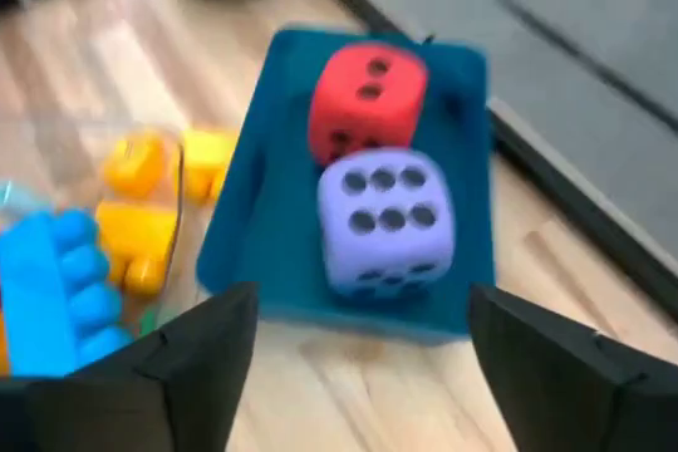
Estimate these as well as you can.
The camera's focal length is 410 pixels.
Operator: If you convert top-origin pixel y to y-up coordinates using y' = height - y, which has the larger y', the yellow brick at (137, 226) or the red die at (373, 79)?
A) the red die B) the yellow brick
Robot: A
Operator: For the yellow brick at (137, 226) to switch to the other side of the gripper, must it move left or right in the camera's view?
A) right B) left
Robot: A
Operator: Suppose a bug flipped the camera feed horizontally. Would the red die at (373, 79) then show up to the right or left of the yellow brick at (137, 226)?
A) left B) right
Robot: A
